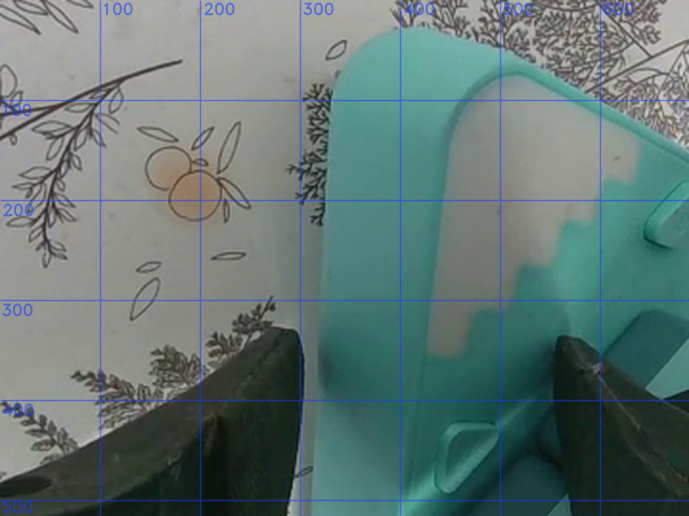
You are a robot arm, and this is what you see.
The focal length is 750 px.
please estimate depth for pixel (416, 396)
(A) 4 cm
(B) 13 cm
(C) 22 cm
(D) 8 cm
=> B
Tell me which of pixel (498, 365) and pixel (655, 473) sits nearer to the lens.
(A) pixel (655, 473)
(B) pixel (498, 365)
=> A
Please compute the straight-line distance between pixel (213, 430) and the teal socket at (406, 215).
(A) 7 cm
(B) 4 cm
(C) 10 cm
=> B
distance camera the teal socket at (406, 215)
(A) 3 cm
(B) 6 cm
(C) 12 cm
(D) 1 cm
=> C
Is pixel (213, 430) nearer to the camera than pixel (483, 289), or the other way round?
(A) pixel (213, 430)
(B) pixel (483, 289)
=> A
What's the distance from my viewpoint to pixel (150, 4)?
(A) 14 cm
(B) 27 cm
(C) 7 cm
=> A
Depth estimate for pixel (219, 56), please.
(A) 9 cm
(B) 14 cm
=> B
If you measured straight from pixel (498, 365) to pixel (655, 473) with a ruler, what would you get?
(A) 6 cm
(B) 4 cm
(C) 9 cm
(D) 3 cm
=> A
